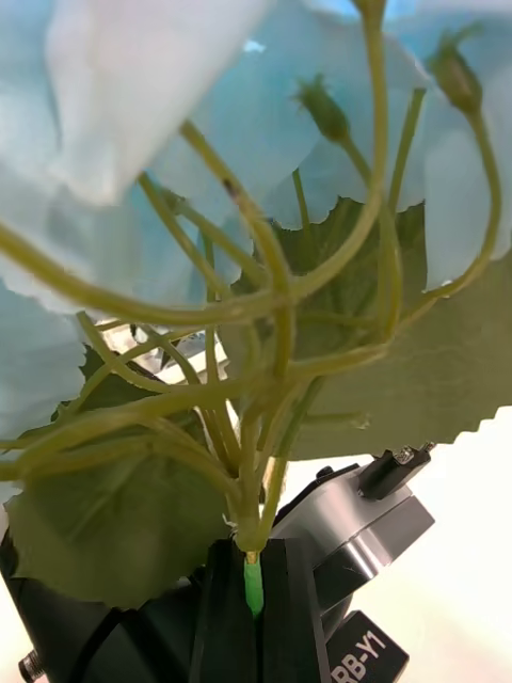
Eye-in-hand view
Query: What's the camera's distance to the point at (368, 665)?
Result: 5.6 in
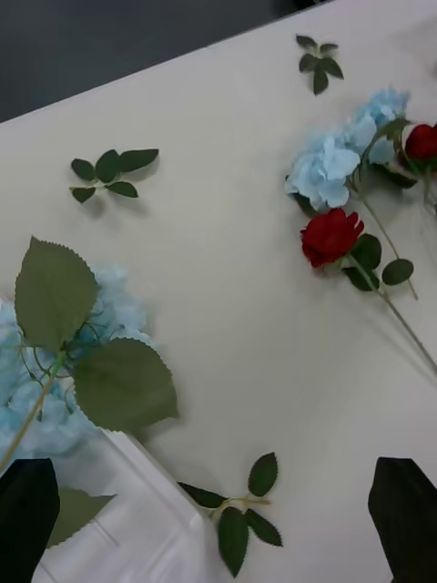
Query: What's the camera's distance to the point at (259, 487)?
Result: 14.8 in
